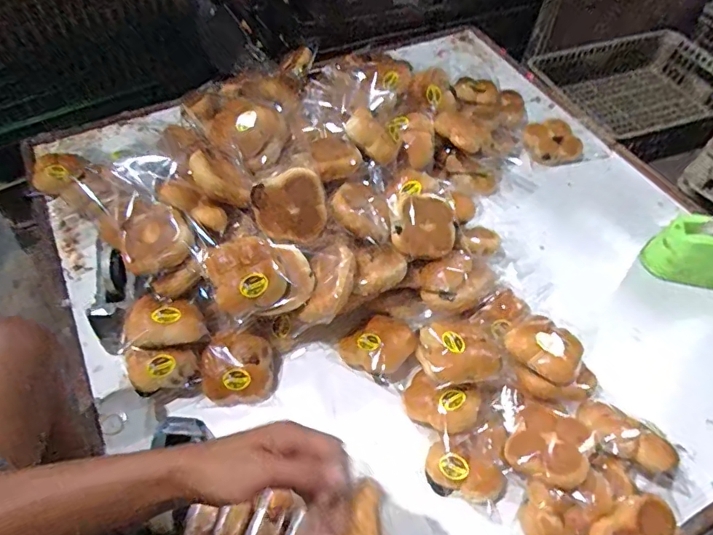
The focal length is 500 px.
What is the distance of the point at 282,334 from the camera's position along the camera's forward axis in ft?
2.547

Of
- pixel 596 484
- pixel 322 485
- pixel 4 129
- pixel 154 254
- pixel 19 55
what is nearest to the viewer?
pixel 322 485

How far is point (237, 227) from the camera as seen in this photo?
76.9 cm

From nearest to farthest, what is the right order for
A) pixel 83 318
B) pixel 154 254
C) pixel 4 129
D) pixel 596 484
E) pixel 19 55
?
pixel 596 484
pixel 154 254
pixel 83 318
pixel 19 55
pixel 4 129

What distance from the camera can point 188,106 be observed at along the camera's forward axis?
1.040m

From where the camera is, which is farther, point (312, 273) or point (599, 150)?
point (599, 150)

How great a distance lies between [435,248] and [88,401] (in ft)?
1.935

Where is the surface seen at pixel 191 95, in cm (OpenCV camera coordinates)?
(-37.7, -39.2, 111.4)

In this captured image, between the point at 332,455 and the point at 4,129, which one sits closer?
the point at 332,455

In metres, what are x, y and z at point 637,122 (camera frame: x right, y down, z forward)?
(0.877, -0.455, 1.595)

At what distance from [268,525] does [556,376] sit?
0.433 m

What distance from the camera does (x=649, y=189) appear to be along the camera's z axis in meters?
1.044

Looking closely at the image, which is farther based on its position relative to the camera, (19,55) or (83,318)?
(19,55)

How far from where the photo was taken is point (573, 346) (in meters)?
0.741

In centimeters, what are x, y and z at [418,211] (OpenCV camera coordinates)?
(9.7, -8.9, 78.9)

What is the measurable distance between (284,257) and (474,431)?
36.6 centimetres

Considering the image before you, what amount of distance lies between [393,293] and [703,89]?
140.7cm

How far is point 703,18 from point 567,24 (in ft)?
1.403

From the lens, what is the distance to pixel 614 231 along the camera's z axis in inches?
38.90

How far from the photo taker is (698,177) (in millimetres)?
1212

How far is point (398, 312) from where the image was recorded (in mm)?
833

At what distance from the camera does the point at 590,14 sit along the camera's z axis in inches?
57.96

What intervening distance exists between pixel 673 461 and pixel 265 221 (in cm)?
65.4
